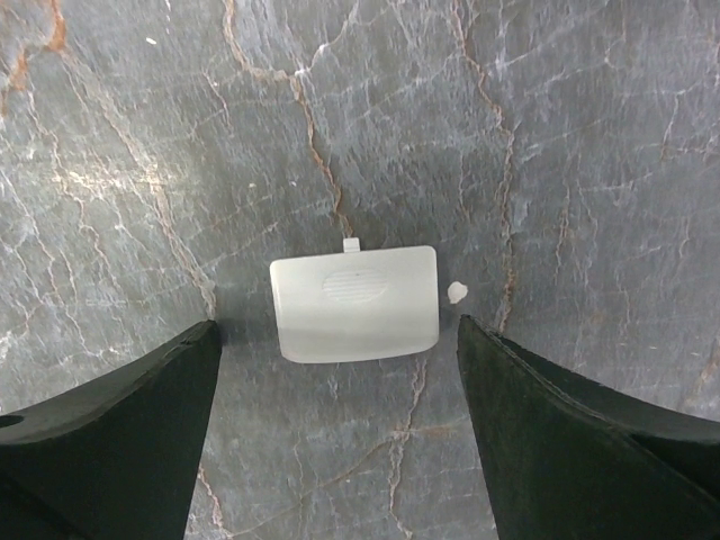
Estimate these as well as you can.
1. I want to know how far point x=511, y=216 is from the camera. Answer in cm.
14.5 centimeters
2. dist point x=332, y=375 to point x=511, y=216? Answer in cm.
7.6 centimeters
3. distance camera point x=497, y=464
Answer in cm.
11.1 centimeters
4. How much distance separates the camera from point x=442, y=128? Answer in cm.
13.4 centimeters
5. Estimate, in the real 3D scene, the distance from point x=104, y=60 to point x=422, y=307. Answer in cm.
10.9 centimeters
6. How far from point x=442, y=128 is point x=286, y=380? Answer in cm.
9.3 centimeters
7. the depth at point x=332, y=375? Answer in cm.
16.1 centimeters
